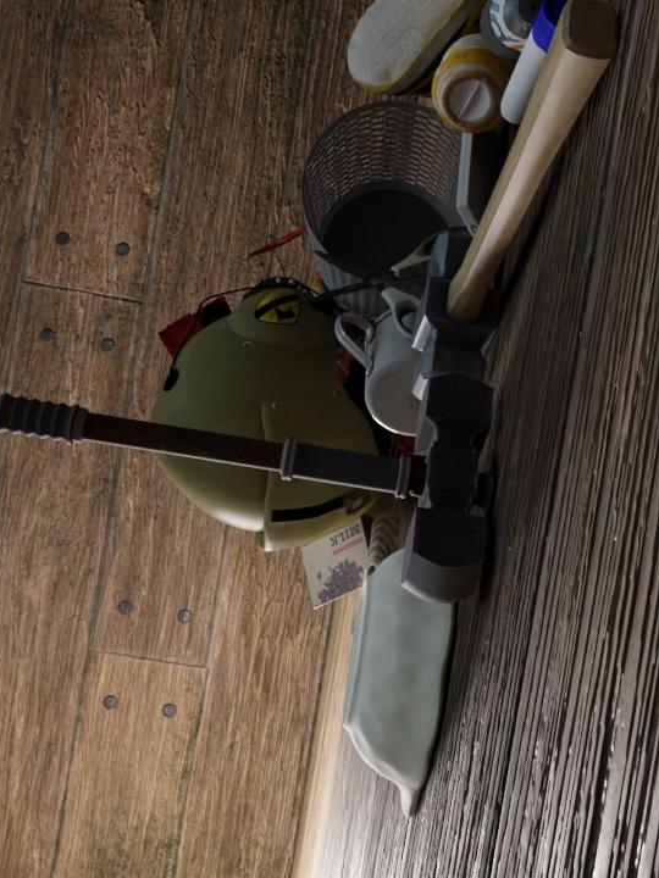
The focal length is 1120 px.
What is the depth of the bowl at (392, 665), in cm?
81.4
